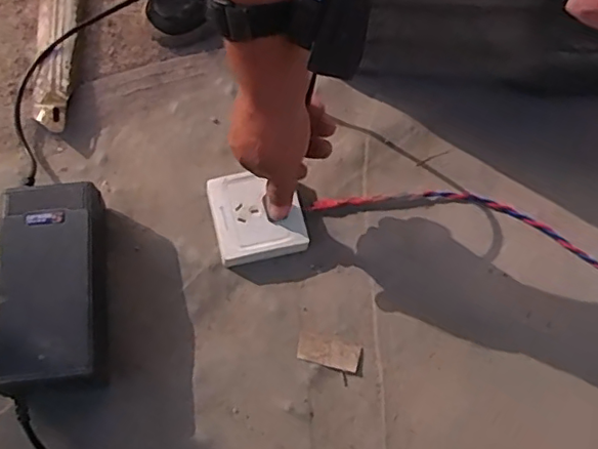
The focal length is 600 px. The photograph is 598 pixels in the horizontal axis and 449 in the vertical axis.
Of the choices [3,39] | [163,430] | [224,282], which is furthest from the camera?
[3,39]

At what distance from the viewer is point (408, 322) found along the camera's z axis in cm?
57.3

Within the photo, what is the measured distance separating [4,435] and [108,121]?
0.32 m

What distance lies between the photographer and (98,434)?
509 millimetres

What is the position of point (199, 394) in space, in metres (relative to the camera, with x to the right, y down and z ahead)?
(-0.090, 0.152, 0.533)

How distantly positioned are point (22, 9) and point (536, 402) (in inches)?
27.00

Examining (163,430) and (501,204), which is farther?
(501,204)

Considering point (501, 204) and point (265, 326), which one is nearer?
point (265, 326)

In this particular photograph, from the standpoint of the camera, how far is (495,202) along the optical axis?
627 millimetres

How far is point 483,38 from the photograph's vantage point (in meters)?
0.58

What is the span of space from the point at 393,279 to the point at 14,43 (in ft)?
1.61

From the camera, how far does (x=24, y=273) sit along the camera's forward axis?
1.637 ft

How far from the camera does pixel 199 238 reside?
58.4 centimetres

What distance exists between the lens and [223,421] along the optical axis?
52.9cm

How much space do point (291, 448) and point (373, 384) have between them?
9.4 cm

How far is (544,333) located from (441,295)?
101 millimetres

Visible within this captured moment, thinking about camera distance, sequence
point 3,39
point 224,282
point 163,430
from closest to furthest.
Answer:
point 163,430 → point 224,282 → point 3,39

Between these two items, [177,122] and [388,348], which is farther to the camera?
[177,122]

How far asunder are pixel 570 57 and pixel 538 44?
0.135ft

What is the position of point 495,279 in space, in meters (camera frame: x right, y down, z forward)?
(0.195, 0.054, 0.597)

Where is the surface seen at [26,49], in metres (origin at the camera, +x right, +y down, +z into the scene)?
(-0.304, -0.194, 0.654)

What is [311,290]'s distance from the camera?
0.58m

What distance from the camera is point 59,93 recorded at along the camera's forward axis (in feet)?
2.03
